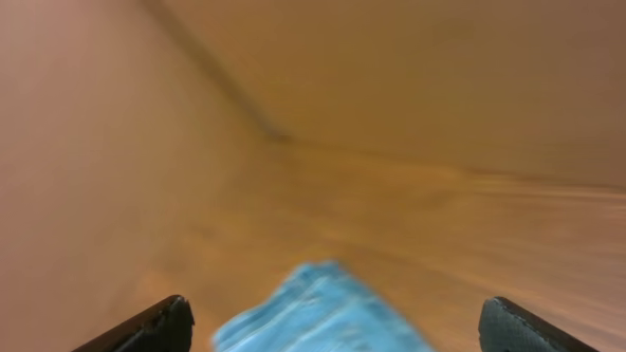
Where's the light blue jeans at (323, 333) relative to the claw, left or right?
1: left
2: right
-> 1
Along the approach vector, what's the offset from the TCP to the light blue jeans?
1: 21.5 cm
2: 10.2 cm
-> 1
